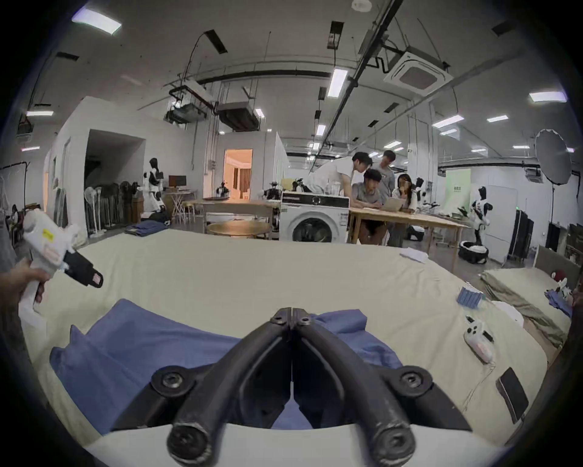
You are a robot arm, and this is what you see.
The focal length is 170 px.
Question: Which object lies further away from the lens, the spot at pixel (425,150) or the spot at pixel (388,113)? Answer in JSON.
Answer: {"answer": "spot at pixel (388,113)"}

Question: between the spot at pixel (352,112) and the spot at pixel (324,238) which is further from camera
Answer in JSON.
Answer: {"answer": "spot at pixel (352,112)"}

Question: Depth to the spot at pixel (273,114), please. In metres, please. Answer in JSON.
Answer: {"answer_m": 7.53}

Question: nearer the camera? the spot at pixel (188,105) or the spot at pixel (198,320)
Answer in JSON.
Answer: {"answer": "spot at pixel (198,320)"}

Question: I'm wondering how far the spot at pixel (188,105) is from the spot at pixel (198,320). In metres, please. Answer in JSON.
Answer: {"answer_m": 6.09}

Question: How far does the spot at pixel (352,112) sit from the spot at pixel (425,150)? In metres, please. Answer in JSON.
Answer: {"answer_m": 4.11}

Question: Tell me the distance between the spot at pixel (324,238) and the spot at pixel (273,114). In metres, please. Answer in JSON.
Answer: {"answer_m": 8.69}

